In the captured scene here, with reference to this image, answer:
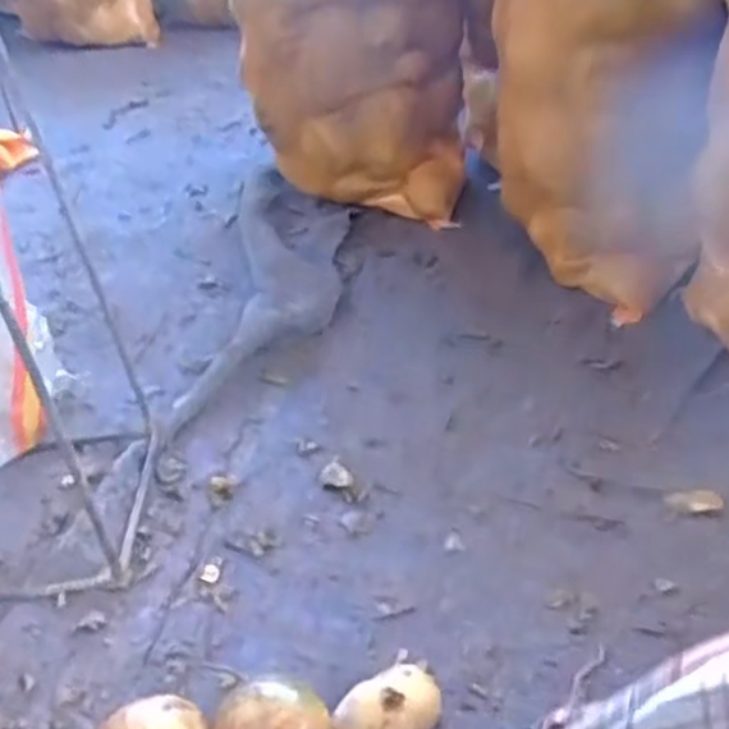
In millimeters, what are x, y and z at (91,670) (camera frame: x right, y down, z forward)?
(-194, 217, 697)

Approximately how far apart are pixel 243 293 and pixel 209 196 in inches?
14.72

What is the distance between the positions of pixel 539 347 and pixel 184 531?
0.417 metres

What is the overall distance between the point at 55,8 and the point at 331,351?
1.570m

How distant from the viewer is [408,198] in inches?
50.26

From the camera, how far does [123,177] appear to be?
1.509m

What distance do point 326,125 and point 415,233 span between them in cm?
18.7

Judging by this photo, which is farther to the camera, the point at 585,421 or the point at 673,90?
the point at 673,90

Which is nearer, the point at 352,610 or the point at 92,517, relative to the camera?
the point at 352,610

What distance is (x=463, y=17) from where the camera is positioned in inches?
52.41

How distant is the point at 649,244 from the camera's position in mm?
1081

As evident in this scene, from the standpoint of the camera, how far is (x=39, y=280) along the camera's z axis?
3.996ft

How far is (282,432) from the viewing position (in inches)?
35.27

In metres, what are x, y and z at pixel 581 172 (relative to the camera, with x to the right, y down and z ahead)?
(0.251, -0.223, 1.057)

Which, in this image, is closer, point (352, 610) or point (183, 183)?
point (352, 610)

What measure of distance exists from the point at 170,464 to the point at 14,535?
0.142 metres

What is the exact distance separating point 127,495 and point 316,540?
17.5 cm

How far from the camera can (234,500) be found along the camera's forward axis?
82.6 cm

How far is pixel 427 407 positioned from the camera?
0.914 m

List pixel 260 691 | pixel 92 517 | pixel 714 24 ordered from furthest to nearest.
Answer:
pixel 714 24
pixel 92 517
pixel 260 691

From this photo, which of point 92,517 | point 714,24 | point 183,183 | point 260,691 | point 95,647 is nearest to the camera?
point 260,691

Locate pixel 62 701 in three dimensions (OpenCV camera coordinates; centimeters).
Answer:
(-20.9, 23.2, 67.8)

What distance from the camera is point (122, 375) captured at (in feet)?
3.240
